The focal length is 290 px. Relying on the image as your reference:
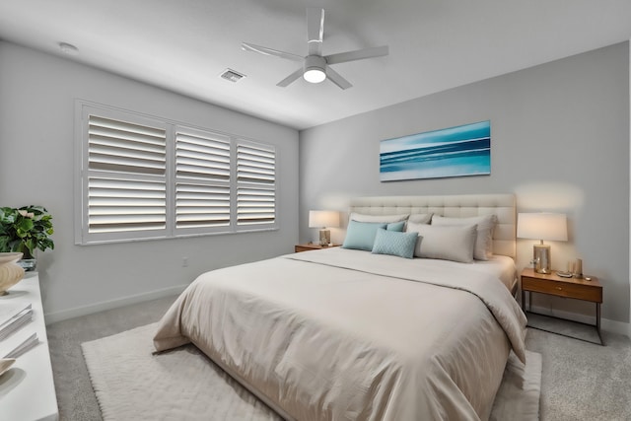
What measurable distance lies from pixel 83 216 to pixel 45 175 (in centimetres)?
48

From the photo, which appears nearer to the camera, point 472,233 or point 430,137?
point 472,233

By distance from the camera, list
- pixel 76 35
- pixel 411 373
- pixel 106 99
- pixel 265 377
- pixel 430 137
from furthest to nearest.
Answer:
pixel 430 137
pixel 106 99
pixel 76 35
pixel 265 377
pixel 411 373

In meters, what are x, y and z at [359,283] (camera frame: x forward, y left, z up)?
(1.94, -0.30, -0.50)

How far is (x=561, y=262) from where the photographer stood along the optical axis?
2.85 m

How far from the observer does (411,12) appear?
214cm

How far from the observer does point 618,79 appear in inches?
101

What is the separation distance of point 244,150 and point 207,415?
11.7 ft

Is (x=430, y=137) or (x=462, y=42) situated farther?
(x=430, y=137)

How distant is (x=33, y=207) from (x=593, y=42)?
17.3 feet

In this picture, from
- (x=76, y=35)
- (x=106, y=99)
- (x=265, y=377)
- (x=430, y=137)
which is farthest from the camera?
(x=430, y=137)

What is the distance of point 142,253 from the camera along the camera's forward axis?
3.39 meters

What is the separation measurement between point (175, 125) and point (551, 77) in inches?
167

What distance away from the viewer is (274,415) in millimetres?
1576

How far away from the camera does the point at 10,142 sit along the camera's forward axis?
2.57 meters

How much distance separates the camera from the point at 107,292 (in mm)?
3119

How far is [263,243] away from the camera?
4742 mm

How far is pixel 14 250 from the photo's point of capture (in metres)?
2.29

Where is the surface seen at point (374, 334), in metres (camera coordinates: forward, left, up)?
(1.26, -0.26, -0.55)

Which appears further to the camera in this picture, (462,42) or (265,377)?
(462,42)

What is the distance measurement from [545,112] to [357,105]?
7.05ft

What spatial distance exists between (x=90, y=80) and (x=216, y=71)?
1299 mm

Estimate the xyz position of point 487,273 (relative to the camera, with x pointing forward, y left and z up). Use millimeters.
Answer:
(2223, -1341, -492)
